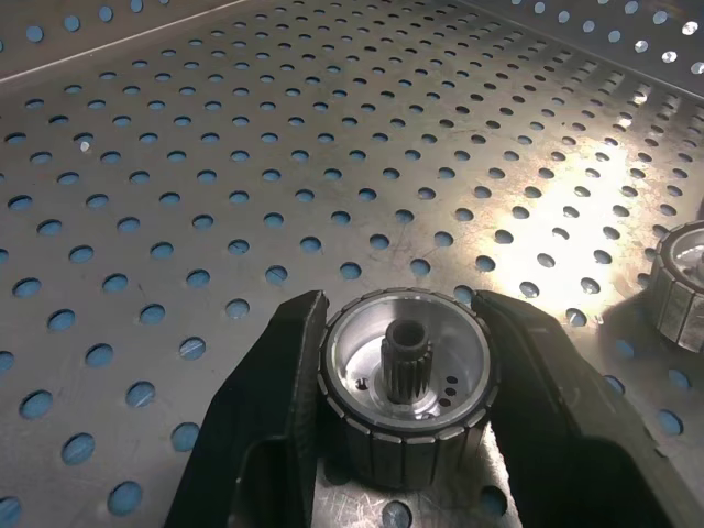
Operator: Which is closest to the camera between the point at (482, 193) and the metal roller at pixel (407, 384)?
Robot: metal roller at pixel (407, 384)
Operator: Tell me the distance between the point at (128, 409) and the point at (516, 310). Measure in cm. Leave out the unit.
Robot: 9.0
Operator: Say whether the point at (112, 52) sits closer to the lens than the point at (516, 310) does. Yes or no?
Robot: no
